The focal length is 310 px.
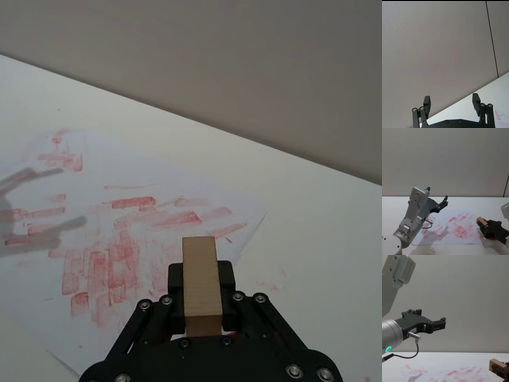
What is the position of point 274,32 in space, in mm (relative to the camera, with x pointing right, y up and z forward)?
(84, 160, 314)

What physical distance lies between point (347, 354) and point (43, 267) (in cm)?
22.9

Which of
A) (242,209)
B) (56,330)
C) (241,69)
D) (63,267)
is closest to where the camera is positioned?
(56,330)

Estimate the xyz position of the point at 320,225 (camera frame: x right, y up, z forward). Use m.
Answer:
(0.122, -0.032, 0.291)

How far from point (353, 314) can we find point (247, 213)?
11.9 cm

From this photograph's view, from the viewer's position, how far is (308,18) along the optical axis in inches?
11.44

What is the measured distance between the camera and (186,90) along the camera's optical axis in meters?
0.416

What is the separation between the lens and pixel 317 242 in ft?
0.907

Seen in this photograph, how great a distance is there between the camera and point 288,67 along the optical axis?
326mm

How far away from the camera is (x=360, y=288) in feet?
0.800

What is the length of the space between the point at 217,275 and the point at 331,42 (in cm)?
25.7

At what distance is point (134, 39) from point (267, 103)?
20.0 cm

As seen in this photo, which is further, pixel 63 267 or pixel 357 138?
pixel 357 138

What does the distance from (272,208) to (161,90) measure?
0.787ft

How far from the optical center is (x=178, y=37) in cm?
37.7

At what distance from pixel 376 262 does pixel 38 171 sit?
1.114ft

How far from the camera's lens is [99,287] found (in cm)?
23.5

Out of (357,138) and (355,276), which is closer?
(355,276)

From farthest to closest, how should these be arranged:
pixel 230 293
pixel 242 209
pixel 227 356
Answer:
1. pixel 242 209
2. pixel 230 293
3. pixel 227 356

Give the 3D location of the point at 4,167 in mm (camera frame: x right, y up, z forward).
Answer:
(-205, 26, 342)

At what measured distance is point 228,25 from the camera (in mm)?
336

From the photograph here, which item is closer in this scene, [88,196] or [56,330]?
[56,330]

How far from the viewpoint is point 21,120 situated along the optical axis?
41.9 cm
